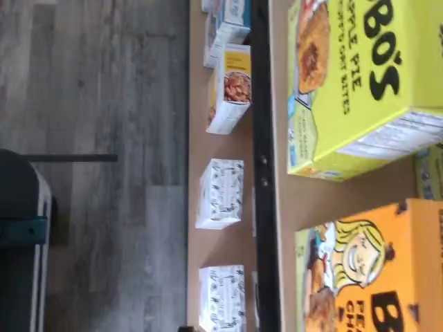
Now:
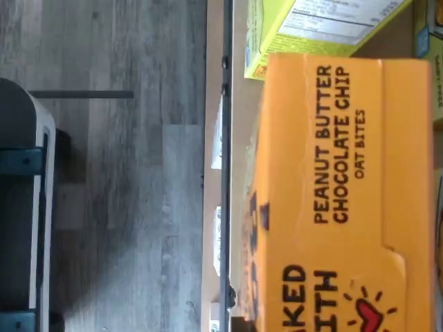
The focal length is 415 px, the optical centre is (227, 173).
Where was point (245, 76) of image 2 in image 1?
[288, 173]
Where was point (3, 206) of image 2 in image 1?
[5, 275]
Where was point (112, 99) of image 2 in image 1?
[96, 162]
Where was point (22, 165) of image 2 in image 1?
[27, 235]
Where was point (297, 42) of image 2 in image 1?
[347, 157]
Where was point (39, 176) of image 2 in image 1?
[39, 244]
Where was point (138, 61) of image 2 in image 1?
[122, 127]
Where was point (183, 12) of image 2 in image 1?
[164, 83]
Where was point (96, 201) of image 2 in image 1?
[78, 264]
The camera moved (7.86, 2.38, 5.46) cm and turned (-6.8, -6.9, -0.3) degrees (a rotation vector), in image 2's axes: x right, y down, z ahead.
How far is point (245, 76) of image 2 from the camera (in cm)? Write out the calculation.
Same point in image 1: (288, 173)
Lens distortion: small
With the camera's turn undone = (288, 173) rotated by (6.8, 6.9, 0.3) degrees = (341, 123)
Parallax in x = 341 − 245 = 96 px
Pixels from centre = 341 − 227 = 114 px
Depth = (focal length × move right − pixels from centre × move ahead) / parallax = (415 × 7.86 − 114 × 5.46) / 96 = (3261.9 − 622.44) / 96 = 2639.46 / 96 = 27.5 cm
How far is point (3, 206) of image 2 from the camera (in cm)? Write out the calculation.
Same point in image 1: (5, 275)
Lens distortion: small
With the camera's turn undone = (5, 275) rotated by (6.8, 6.9, 0.3) degrees = (69, 219)
Parallax in x = 69 − 3 = 66 px
Pixels from centre = 69 − 227 = -158 px
Depth = (focal length × move right − pixels from centre × move ahead) / parallax = (415 × 7.86 − (-158) × 5.46) / 66 = (3261.9 − (-862.68)) / 66 = 4124.58 / 66 = 62.5 cm
